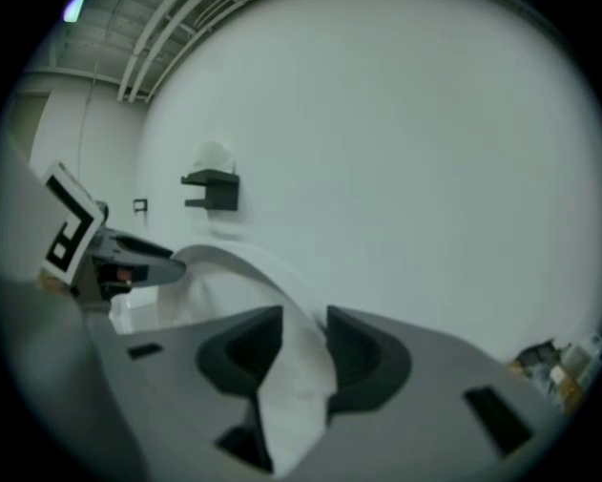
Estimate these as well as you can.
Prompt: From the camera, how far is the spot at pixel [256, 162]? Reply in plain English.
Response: The distance from the camera to the spot at pixel [256, 162] is 12.8 inches.

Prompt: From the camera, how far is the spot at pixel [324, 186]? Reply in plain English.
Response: The distance from the camera to the spot at pixel [324, 186] is 10.7 inches.

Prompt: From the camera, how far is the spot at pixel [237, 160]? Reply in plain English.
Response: The distance from the camera to the spot at pixel [237, 160] is 13.8 inches.

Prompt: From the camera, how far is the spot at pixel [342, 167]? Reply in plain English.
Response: The distance from the camera to the spot at pixel [342, 167] is 9.9 inches.

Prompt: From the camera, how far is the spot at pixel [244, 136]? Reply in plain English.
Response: The distance from the camera to the spot at pixel [244, 136] is 12.9 inches.

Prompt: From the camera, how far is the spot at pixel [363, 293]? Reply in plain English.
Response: The distance from the camera to the spot at pixel [363, 293] is 10.8 inches.

